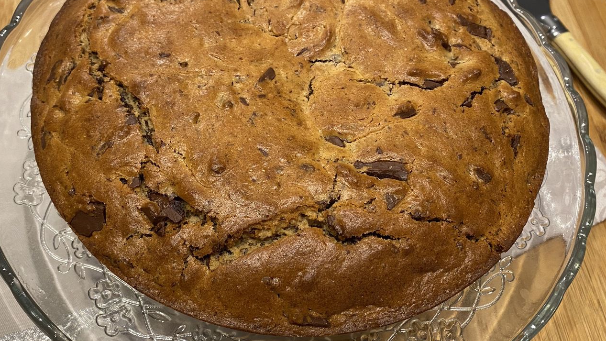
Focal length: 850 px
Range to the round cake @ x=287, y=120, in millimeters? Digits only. 421
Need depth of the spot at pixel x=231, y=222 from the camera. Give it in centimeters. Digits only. 40
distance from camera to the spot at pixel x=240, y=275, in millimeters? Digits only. 402
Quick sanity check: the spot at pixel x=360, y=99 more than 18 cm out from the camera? yes
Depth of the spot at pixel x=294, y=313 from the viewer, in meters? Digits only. 0.41
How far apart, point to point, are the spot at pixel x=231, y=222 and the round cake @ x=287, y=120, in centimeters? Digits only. 6
